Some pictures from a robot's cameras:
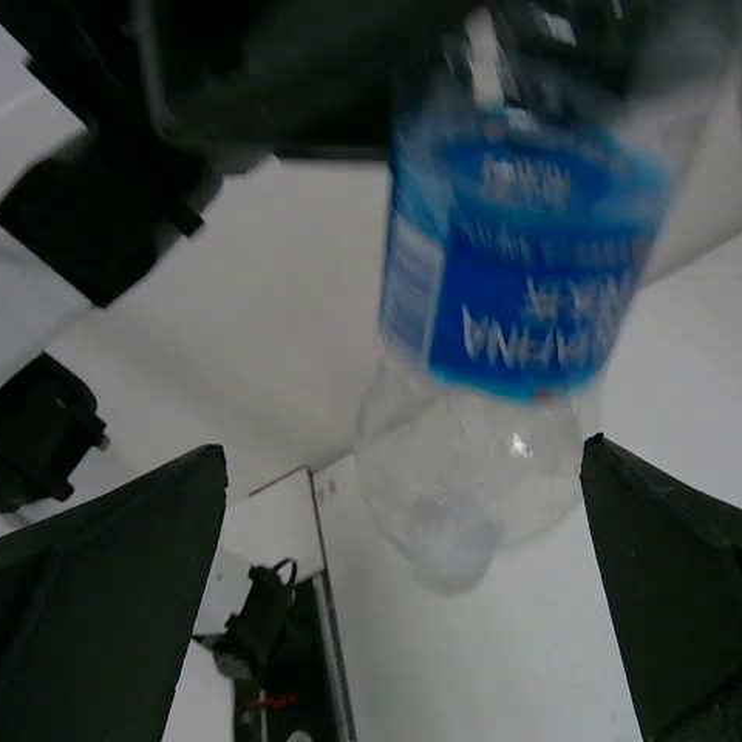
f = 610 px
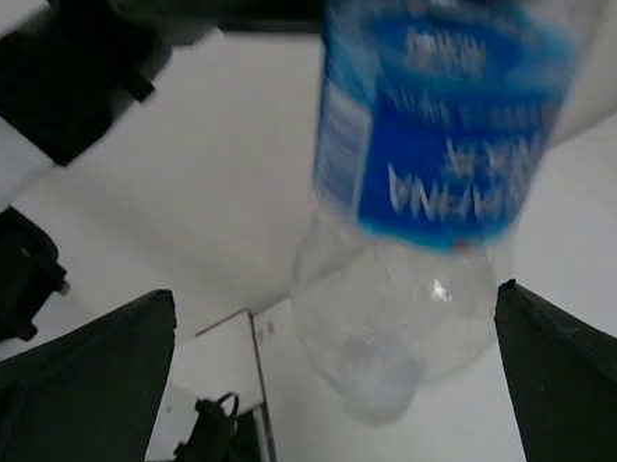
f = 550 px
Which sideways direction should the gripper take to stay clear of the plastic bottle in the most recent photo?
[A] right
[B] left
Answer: [B] left
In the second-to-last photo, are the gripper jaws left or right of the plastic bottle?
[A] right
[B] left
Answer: [B] left
